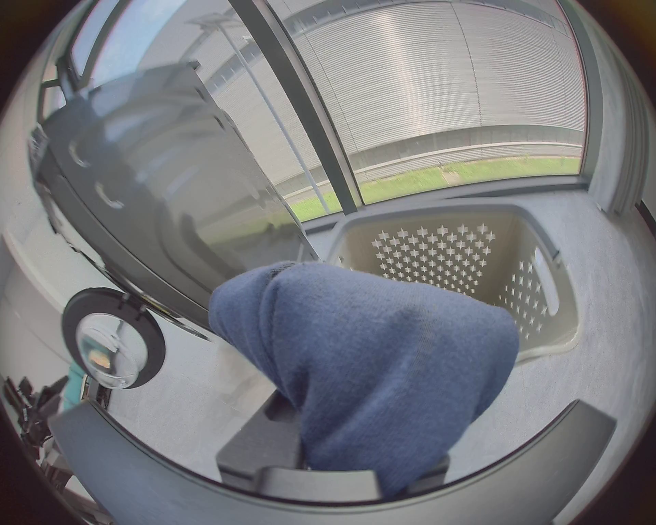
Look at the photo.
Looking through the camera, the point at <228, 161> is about 0.32 m away.
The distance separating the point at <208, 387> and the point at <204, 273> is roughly 0.77 m.
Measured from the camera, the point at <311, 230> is 1.03 m away.
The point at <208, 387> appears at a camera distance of 0.62 m.
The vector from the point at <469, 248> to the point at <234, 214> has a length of 0.49 m.
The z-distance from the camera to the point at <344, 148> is 0.69 m.
